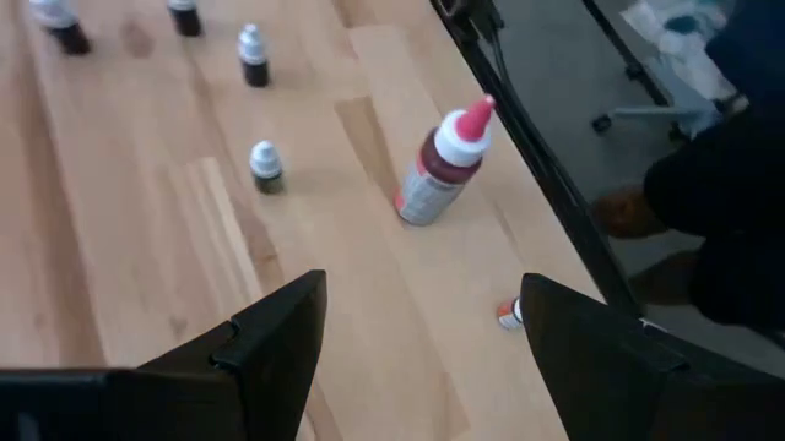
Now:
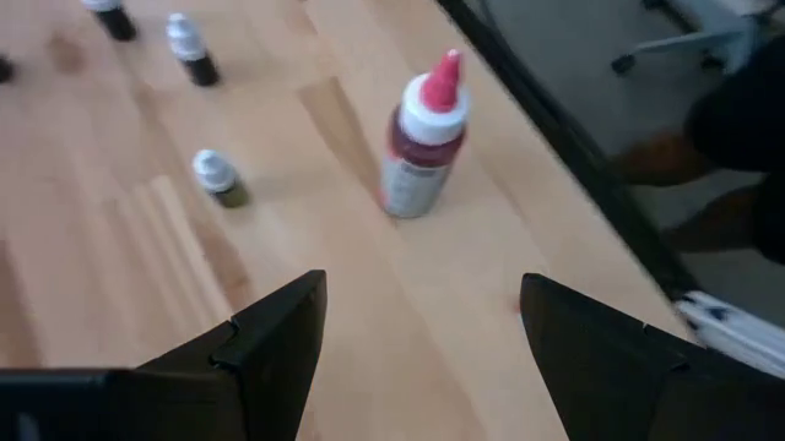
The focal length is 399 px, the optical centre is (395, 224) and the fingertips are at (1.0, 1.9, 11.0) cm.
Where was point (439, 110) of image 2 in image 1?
[468, 140]
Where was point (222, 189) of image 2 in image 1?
[270, 176]
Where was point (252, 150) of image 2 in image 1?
[291, 147]
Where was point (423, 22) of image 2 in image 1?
[447, 63]
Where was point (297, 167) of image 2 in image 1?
[327, 168]
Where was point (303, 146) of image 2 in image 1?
[334, 151]
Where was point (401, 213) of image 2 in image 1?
[414, 220]
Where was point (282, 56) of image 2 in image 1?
[325, 72]
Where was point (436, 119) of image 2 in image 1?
[464, 146]
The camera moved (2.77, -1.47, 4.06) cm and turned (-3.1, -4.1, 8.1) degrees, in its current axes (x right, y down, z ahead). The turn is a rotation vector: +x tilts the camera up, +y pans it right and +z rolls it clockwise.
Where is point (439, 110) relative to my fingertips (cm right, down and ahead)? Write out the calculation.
Same point in image 1: (468, 140)
Lens distortion: small
With the camera's turn undone = (468, 140) rotated by (3.1, 4.1, -8.1) degrees = (485, 104)
Parallax in x = 485 - 439 = 46 px
Pixels from centre = 485 - 395 = 90 px
Depth = (focal length · move right - pixels from centre · move ahead) / parallax = (399 · 2.77 - 90 · 4.06) / 46 = (1105.23 - 365.4) / 46 = 739.83 / 46 = 16.1 cm
Right of the camera = (x - centre x) · depth / focal length = (439 - 395) · 16.1 / 399 = 1.8 cm
Down from the camera = (y - centre y) · depth / focal length = (110 - 224) · 16.1 / 399 = -4.6 cm
From the fingertips = (right, down, depth) - fingertips = (1.8, -4.6, 16.1) - (1.0, 1.9, 11.0) = (0.8, -6.5, 5.1) cm
Between the fingers? no
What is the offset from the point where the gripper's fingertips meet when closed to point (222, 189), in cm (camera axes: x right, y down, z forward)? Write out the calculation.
Same point in image 1: (270, 176)
Lens distortion: small
With the camera's turn undone = (270, 176) rotated by (3.1, 4.1, -8.1) degrees = (293, 171)
Parallax in x = 293 - 222 = 71 px
Pixels from centre = 293 - 395 = -102 px
Depth = (focal length · move right - pixels from centre · move ahead) / parallax = (399 · 2.77 - (-102) · 4.06) / 71 = (1105.23 - (-414.12)) / 71 = 1519.35 / 71 = 21.4 cm
Right of the camera = (x - centre x) · depth / focal length = (222 - 395) · 21.4 / 399 = -9.3 cm
Down from the camera = (y - centre y) · depth / focal length = (189 - 224) · 21.4 / 399 = -1.9 cm
From the fingertips = (right, down, depth) - fingertips = (-9.3, -1.9, 21.4) - (1.0, 1.9, 11.0) = (-10.3, -3.8, 10.4) cm
Between the fingers? no
